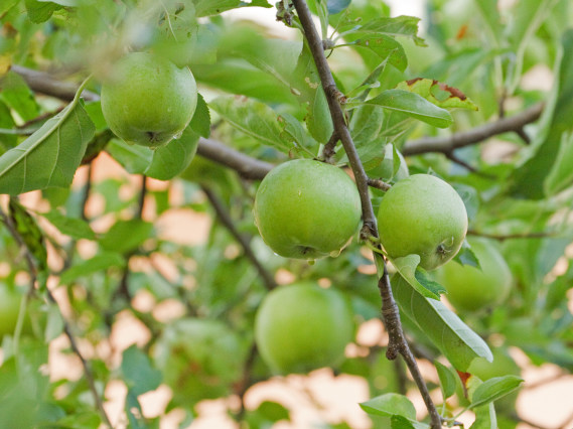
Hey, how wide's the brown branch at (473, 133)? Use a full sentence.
Width-wise, the brown branch at (473, 133) comes in at 11 millimeters.

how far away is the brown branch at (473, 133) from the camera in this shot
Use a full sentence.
The brown branch at (473, 133) appears at a camera distance of 817 millimeters.

